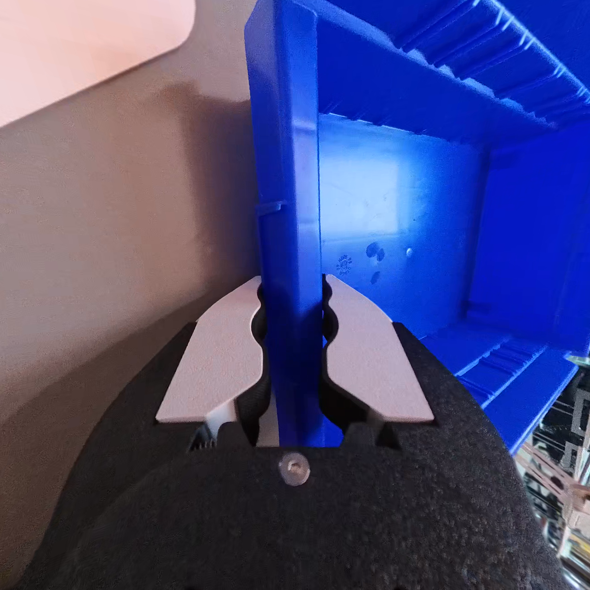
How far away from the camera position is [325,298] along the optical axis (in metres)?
0.118

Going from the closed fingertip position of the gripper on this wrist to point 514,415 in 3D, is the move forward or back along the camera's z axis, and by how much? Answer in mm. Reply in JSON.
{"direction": "forward", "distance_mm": 21}

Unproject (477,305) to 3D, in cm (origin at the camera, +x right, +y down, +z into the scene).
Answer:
(21.3, 1.2, 28.8)

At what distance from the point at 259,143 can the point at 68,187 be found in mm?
74

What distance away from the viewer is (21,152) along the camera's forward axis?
0.280ft

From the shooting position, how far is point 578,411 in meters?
2.318

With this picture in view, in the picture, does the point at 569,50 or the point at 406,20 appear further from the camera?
the point at 569,50

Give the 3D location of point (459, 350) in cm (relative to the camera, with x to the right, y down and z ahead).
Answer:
(15.4, 5.2, 23.1)

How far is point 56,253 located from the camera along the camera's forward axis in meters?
0.095

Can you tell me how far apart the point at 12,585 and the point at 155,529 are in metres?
0.153

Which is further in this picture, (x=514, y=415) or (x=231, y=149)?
(x=514, y=415)

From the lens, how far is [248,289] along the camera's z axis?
11.4 centimetres

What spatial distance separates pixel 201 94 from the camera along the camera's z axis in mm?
110

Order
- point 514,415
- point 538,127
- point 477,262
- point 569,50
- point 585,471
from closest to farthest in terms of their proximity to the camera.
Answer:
point 569,50 → point 514,415 → point 538,127 → point 477,262 → point 585,471

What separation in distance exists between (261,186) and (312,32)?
0.167ft

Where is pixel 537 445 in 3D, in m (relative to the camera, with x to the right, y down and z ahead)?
(3.575, 2.215, 3.653)

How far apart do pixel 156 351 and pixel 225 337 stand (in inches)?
2.28

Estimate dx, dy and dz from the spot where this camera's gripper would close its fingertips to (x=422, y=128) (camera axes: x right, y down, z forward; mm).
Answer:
(93, -112, 35)

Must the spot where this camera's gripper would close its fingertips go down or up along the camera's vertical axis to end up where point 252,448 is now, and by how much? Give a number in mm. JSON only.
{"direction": "down", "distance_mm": 41}

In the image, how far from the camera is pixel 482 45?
0.347ft

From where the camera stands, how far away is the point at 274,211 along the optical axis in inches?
3.72

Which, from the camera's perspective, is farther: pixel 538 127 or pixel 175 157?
pixel 538 127

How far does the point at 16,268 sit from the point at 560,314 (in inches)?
15.05

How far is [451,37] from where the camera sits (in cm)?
9.9

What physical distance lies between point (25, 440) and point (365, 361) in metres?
0.141

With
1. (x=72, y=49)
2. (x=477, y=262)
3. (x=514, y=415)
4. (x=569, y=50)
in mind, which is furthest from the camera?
(x=477, y=262)

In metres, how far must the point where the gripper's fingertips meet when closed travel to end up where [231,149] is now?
0.074
